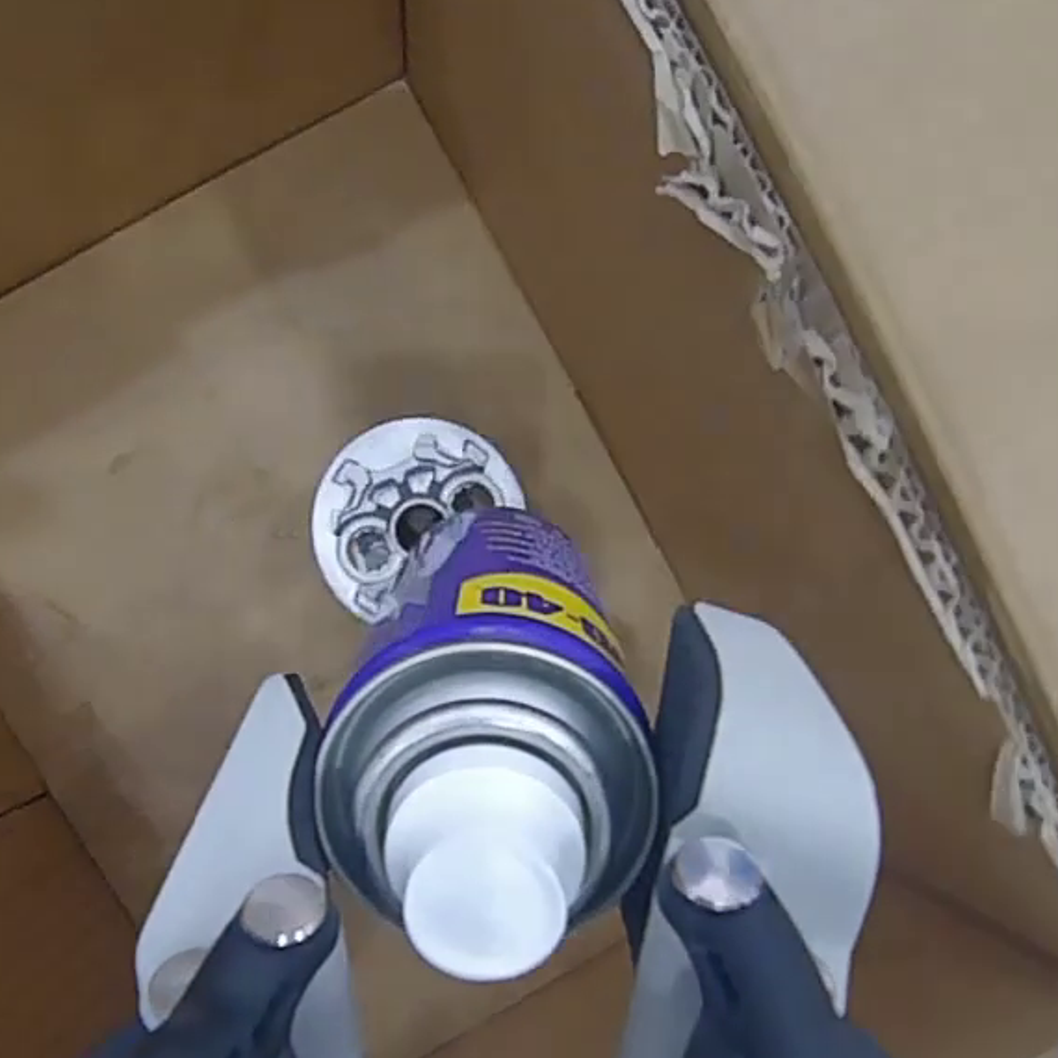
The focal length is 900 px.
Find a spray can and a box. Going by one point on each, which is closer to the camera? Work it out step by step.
Spray can: pixel (481, 774), depth ~ 9.7 cm
Box: pixel (984, 175), depth ~ 13.9 cm
Comparison: 9.7 < 13.9
Closer to the camera: spray can
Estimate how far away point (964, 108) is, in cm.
13.7
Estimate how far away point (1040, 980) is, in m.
0.190
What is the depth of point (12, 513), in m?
0.283
